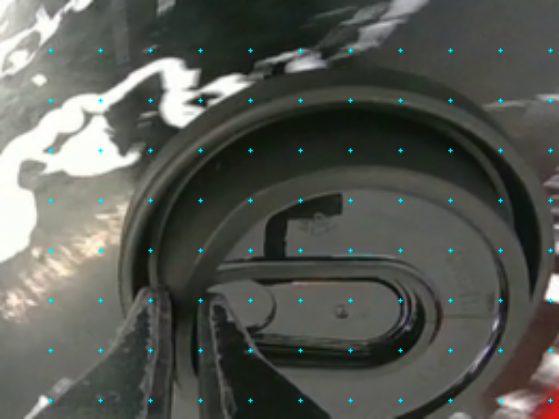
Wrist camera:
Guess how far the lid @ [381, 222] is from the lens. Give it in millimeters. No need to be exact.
Approx. 140 millimetres.

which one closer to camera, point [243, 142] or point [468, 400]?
Point [243, 142].

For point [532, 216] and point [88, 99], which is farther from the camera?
Point [88, 99].

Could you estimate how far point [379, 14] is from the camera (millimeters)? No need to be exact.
Approx. 199 millimetres.

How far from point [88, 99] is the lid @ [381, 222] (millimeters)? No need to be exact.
Approx. 90 millimetres.

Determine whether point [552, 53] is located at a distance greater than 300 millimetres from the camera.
No.

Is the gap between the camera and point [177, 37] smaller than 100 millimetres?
No.

